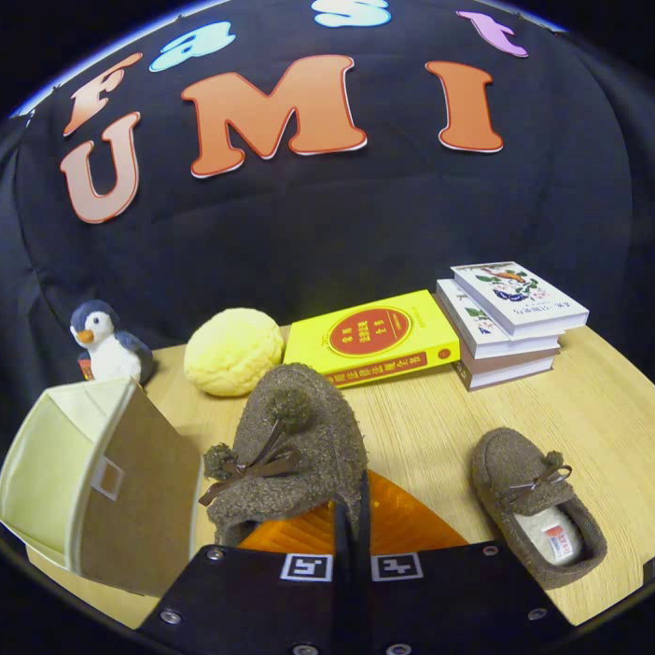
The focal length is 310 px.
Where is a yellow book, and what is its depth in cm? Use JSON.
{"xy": [388, 337], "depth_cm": 45.2}
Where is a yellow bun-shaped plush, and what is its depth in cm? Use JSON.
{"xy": [235, 346], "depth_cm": 42.0}
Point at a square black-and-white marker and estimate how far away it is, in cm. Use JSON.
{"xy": [305, 567], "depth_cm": 5.9}
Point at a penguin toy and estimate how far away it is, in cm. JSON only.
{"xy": [118, 355], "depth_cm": 44.8}
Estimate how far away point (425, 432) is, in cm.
36.6
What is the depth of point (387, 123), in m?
0.444
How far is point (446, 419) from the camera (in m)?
0.379
